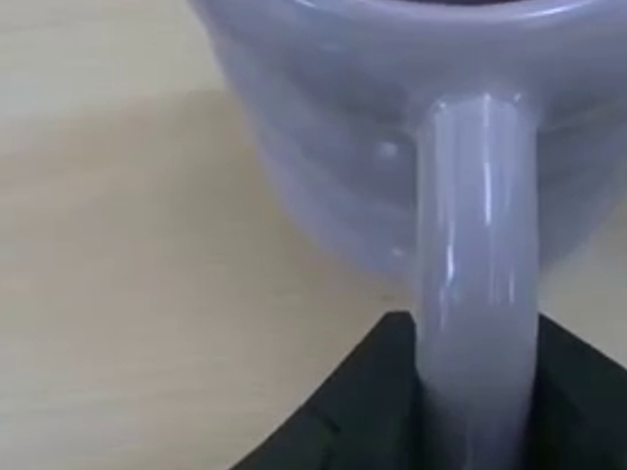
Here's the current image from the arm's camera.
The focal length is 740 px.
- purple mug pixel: (x=469, y=16)
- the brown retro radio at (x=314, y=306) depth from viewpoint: not in view
